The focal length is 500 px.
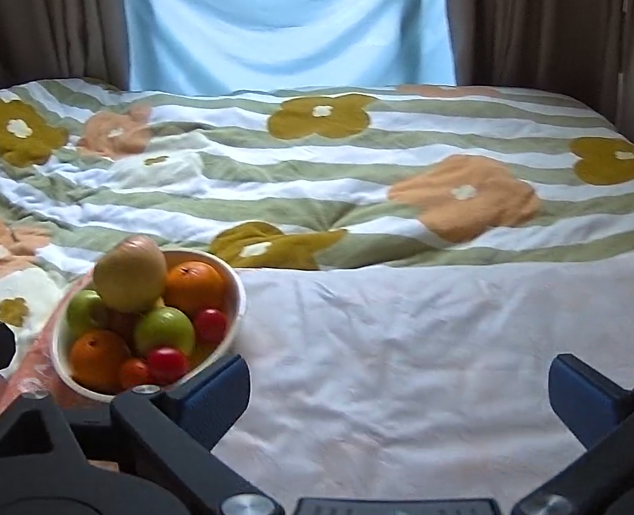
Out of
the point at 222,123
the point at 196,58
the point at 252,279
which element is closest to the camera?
the point at 252,279

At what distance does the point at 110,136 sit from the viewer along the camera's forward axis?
1.317 metres

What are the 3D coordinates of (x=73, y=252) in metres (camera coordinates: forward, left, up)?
(0.964, 0.505, 0.006)

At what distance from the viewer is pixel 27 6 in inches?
54.54

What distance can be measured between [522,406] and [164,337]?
0.996 ft

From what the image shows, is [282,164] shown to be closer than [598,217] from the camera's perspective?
No

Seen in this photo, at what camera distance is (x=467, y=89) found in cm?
135.1

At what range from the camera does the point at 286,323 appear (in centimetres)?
48.4

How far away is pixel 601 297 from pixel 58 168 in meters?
1.249

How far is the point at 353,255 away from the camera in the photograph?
83.5 cm

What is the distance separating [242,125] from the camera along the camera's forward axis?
1246 millimetres

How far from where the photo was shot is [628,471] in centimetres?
5.9

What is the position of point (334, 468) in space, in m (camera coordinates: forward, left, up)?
(0.359, -0.009, -0.159)

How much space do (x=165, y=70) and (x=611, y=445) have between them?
6.203 ft

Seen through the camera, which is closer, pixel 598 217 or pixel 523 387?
pixel 523 387

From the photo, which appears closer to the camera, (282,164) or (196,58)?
(282,164)

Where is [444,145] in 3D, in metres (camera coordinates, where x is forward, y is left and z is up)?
(1.097, -0.283, 0.252)

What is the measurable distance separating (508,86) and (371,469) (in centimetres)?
143.6

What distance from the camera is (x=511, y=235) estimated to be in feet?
2.808

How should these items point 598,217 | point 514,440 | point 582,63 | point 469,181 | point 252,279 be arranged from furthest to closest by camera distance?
1. point 582,63
2. point 469,181
3. point 598,217
4. point 252,279
5. point 514,440

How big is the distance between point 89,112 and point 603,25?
1.603m

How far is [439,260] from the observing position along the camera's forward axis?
83.1cm

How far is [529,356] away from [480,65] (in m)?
1.327
